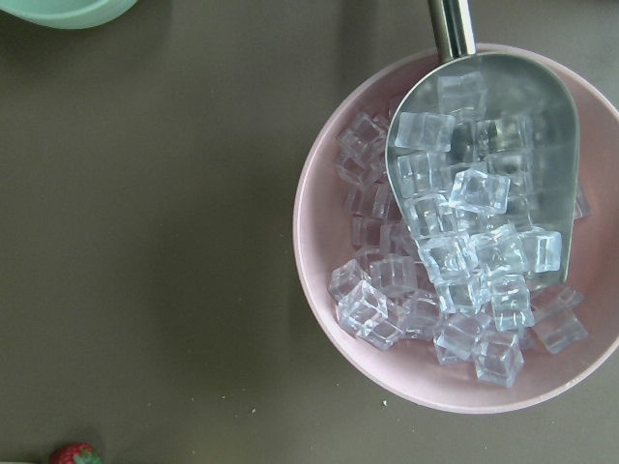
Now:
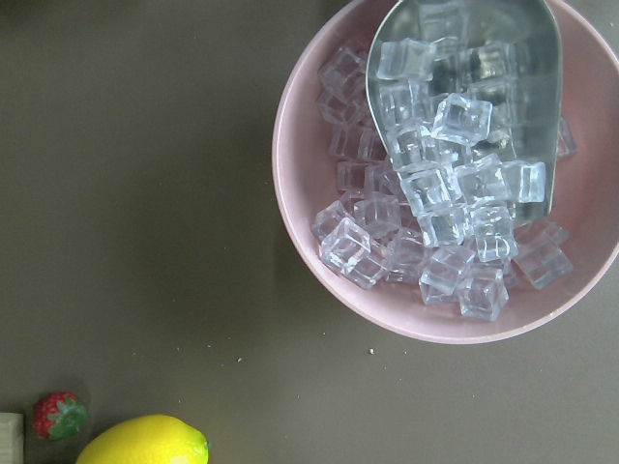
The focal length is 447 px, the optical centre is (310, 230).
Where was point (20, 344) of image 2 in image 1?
[37, 393]
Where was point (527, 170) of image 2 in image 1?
[544, 241]
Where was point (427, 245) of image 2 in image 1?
[443, 309]
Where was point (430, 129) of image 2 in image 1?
[448, 197]
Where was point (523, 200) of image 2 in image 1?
[539, 269]
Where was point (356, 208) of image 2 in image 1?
[372, 266]
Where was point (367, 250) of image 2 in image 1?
[383, 315]
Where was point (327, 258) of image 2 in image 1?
[344, 321]
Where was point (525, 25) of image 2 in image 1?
[542, 100]
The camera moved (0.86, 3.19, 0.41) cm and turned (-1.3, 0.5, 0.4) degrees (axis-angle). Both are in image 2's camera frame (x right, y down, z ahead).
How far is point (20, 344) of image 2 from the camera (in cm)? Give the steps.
Same point in image 1: (37, 393)
Lens distortion: small
Without the rotation = (37, 393) rotated by (1.3, -0.5, -0.4) degrees = (35, 384)
Shift in y = 384 - 344 = 40 px
Pixels from centre = 384 - 230 = 154 px
Depth = (focal length · move down - pixels from centre · move ahead) / shift = (447 · 3.19 - 154 · 0.41) / 40 = (1425.93 - 63.14) / 40 = 1362.79 / 40 = 34.1 cm
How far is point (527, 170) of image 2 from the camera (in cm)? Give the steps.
Same point in image 1: (544, 241)
Lens distortion: small
Without the rotation = (544, 241) rotated by (1.3, -0.5, -0.4) degrees = (539, 229)
Shift in y = 229 - 170 = 59 px
Pixels from centre = 229 - 230 = -1 px
Depth = (focal length · move down - pixels from centre · move ahead) / shift = (447 · 3.19 - (-1) · 0.41) / 59 = (1425.93 - (-0.41)) / 59 = 1426.34 / 59 = 24.2 cm
